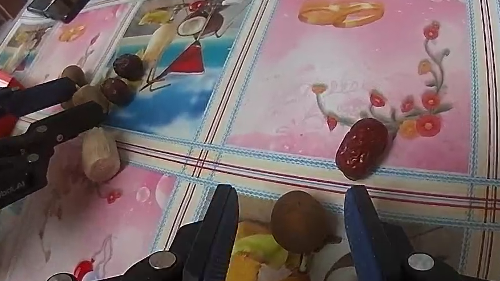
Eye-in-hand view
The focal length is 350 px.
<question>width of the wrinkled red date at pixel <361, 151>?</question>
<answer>1.8 cm.</answer>
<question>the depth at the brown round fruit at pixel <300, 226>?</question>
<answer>13.3 cm.</answer>
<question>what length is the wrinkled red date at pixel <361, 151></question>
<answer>2.8 cm.</answer>
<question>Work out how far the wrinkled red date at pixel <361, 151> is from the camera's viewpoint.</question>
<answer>14.3 cm.</answer>
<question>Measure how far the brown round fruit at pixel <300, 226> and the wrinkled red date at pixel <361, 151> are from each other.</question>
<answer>3.9 cm.</answer>
